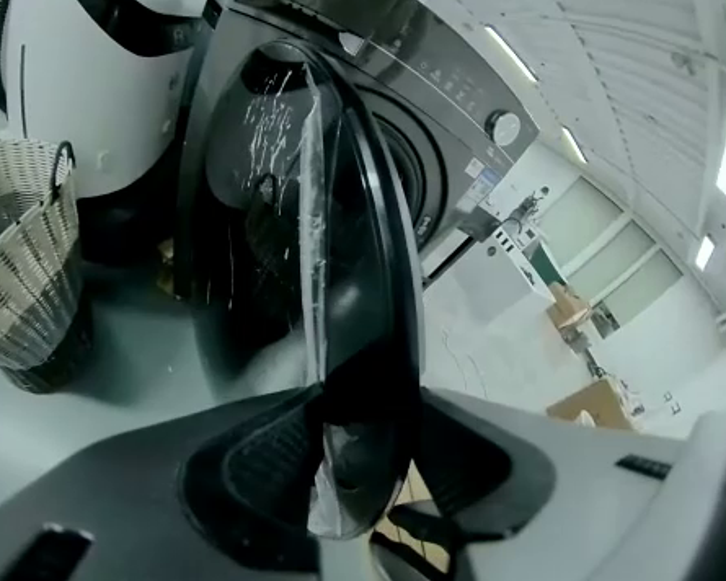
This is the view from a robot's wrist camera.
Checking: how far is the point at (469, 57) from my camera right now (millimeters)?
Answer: approximately 268 millimeters
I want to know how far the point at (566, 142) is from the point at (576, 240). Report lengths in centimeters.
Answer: approximately 198.8 centimeters
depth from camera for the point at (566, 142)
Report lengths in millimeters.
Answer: approximately 3482 millimeters
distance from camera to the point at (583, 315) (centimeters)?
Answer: approximately 340.4 centimeters
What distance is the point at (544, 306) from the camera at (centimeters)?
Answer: approximately 228.1 centimeters
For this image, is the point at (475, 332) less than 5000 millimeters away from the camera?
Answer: yep
